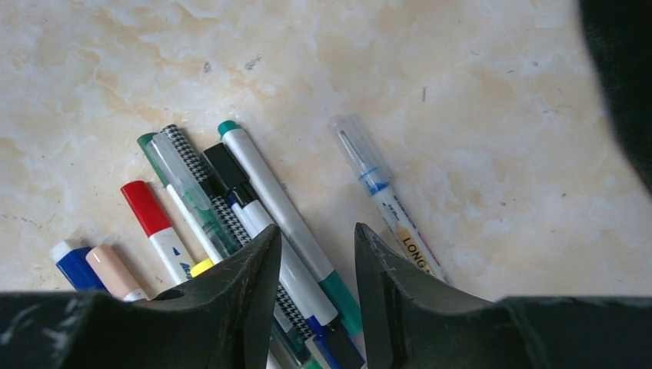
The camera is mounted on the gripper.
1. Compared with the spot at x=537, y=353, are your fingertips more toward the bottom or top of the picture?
Top
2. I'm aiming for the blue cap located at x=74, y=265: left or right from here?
Left
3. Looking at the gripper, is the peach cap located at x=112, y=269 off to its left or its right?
Left
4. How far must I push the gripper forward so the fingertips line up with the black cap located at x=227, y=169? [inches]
Around 1in
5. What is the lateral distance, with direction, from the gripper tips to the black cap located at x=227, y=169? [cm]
4cm to the left
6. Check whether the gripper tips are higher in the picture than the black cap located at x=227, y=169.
No
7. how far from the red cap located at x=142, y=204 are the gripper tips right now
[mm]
Around 95mm
